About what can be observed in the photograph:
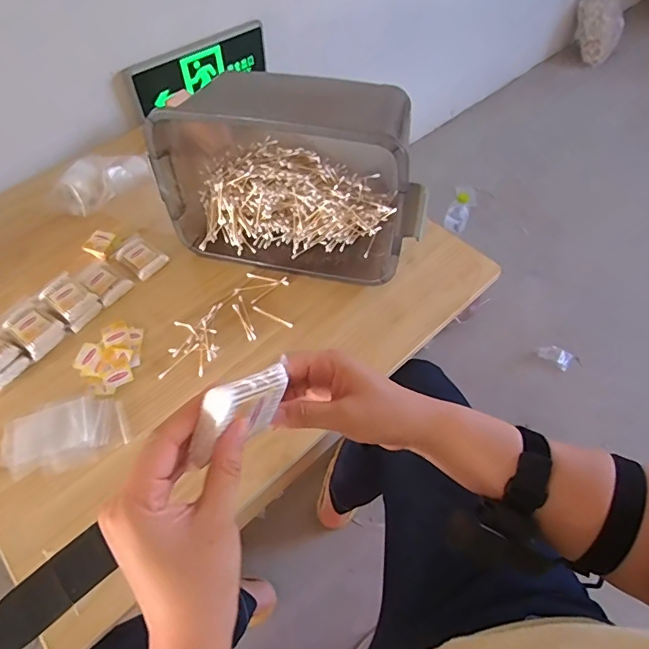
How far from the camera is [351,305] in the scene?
75.0cm

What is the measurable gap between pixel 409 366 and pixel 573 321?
0.97 metres

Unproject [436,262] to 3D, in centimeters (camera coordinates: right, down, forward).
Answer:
(18.4, -10.1, 77.6)

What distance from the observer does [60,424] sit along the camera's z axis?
639 millimetres

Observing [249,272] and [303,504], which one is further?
[303,504]

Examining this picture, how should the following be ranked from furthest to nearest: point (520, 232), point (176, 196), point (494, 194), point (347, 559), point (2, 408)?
point (494, 194) > point (520, 232) > point (347, 559) > point (176, 196) > point (2, 408)

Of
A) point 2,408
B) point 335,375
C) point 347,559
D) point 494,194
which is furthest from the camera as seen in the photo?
point 494,194

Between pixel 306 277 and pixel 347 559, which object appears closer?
pixel 306 277

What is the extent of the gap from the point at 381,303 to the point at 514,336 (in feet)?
2.39

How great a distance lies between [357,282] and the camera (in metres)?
0.76

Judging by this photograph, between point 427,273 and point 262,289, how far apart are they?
0.27 m

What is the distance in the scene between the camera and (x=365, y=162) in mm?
820

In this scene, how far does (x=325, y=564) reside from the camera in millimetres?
996

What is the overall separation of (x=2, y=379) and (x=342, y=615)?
0.77 meters

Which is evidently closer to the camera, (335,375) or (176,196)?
(335,375)

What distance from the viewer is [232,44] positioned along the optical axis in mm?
1125

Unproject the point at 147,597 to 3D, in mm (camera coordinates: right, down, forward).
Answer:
(-96, 147, 255)

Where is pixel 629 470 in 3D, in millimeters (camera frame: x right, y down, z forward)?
(231, 110, 358)

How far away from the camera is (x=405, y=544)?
0.59 metres

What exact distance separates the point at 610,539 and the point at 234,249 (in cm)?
64.0

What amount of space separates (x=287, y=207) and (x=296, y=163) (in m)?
0.08

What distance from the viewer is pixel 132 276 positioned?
2.528 feet

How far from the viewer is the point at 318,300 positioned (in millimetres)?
751
